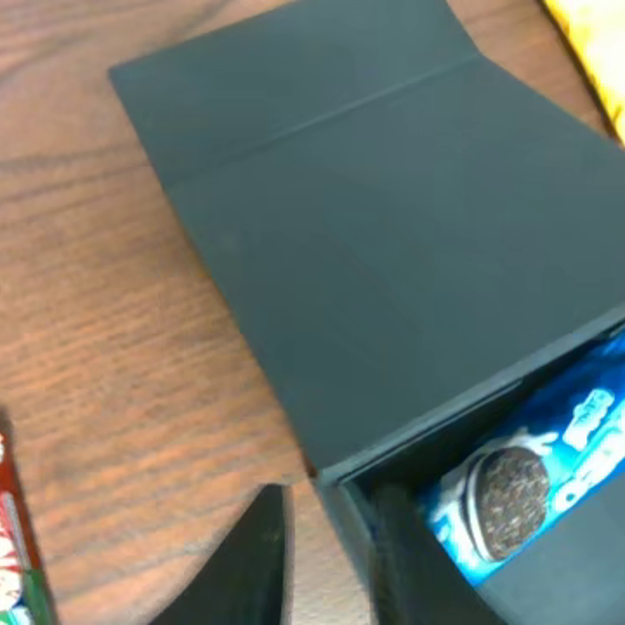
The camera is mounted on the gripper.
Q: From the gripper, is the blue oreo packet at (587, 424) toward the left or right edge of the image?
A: right
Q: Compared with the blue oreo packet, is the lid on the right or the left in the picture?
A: left
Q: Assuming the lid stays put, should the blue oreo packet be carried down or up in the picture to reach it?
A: up
